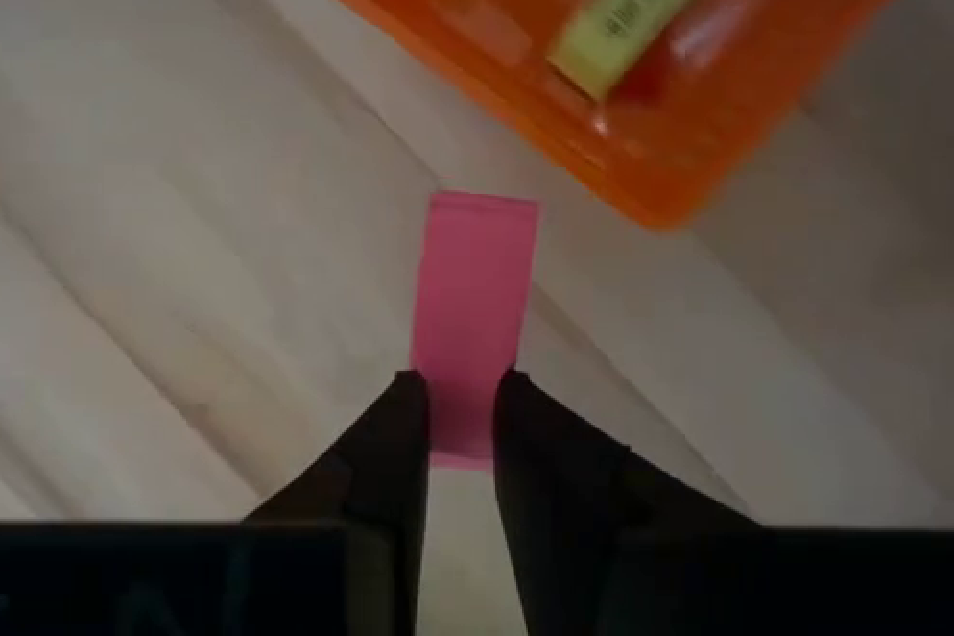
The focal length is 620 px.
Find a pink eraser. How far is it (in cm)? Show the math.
Pixel: (475, 273)
Endpoints: (455, 465), (483, 196)
Span in the image = √((483 - 455)² + (465 - 196)²) = 270 px
Physical span ≈ 4.8 cm
Depth = focal length · physical span / span in the image = 620 · 4.8 / 270 = 11.0 cm
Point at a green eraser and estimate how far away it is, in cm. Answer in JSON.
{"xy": [620, 22], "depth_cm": 17.6}
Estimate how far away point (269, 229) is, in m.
0.226
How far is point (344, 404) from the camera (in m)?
0.231
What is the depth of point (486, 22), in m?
0.199
